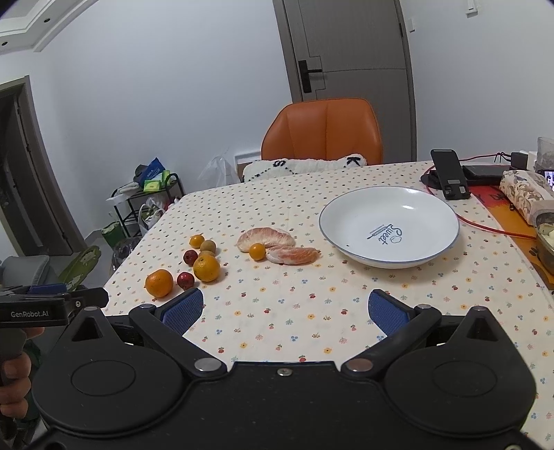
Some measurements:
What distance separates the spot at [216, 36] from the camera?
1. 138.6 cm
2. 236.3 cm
1
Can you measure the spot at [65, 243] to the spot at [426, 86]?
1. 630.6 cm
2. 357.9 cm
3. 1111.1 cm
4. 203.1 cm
2
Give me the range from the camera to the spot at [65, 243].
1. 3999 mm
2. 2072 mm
2
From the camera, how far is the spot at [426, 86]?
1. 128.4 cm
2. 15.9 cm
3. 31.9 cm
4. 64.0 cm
1
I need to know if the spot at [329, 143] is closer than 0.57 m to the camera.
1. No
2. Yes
1
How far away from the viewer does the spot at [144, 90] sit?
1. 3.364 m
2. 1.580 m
2
